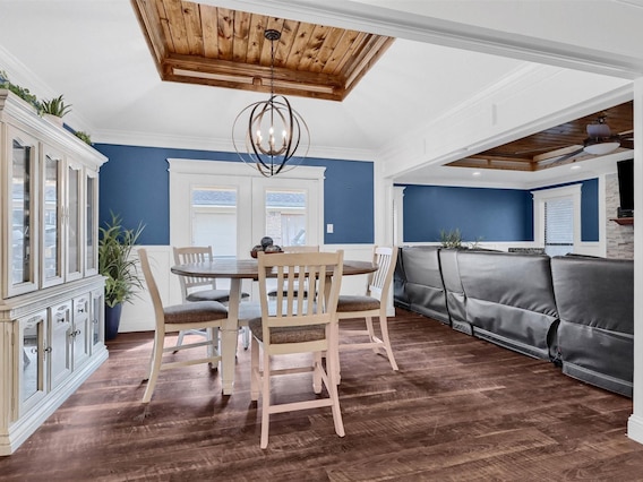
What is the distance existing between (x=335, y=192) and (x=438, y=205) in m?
3.24

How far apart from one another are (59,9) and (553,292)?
4.17 metres

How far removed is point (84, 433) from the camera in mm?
1997

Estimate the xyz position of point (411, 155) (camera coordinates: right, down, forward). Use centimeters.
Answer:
(105, -100, 431)

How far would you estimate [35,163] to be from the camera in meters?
2.16

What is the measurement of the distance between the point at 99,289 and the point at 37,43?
192 cm

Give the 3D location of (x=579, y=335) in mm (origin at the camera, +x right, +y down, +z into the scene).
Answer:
(1939, 713, 2826)

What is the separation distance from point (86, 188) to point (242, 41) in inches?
71.2

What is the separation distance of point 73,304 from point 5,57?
178 centimetres

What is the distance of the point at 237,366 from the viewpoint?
306 centimetres

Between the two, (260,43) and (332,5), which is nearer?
(332,5)

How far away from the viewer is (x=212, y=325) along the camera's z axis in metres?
2.49

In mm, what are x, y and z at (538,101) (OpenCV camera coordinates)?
(1534, -992, 2647)

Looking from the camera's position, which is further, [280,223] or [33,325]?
[280,223]

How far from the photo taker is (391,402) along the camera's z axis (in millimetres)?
2424

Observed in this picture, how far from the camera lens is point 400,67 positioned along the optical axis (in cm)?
320

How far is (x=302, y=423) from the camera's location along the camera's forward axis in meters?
2.15

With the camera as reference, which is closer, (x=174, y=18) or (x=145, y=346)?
(x=174, y=18)

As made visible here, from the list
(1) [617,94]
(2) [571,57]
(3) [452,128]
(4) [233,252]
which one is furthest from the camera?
(4) [233,252]

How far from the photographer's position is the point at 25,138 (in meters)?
2.04

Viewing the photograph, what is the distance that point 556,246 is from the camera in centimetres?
763

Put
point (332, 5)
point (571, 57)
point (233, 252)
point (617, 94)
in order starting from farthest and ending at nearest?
point (233, 252), point (617, 94), point (571, 57), point (332, 5)

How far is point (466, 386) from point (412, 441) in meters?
0.92
